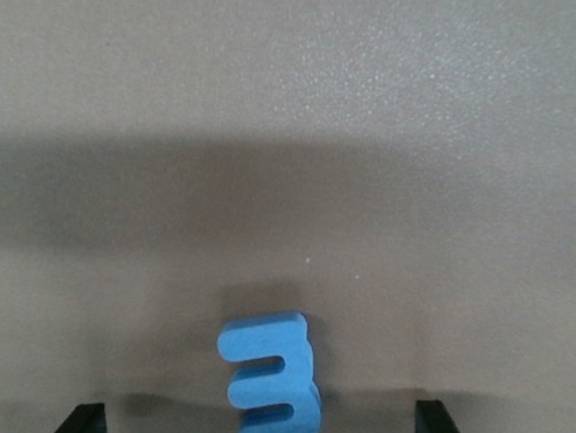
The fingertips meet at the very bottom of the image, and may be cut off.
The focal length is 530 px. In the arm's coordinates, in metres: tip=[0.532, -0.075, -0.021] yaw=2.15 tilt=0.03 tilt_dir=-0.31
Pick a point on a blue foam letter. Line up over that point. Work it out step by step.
Blue foam letter: at (275, 395)
Going straight down, the gripper lands at: (260, 413)
Gap right in the image: about 0.007 m
Gap up in the image: about 0.016 m
Image right, in the arm's axes = (cos(yaw), sin(yaw)) = (cos(2.15), sin(2.15)) = (-0.547, 0.837)
Image up, in the arm's axes = (-sin(yaw), cos(yaw)) = (-0.837, -0.547)
Move = gap right * image right + gap up * image up = 0.007 * (-0.547, 0.837) + 0.016 * (-0.837, -0.547) = (-0.017, -0.003) m
Goal = tip + move = (0.532, -0.075) + (-0.017, -0.003) = (0.515, -0.078) m
Distance to move = sqrt((-0.017)^2 + (-0.003)^2) = 0.017 m
Lined up before the move (within 0.02 m)? 0.017 < 0.02, so yes
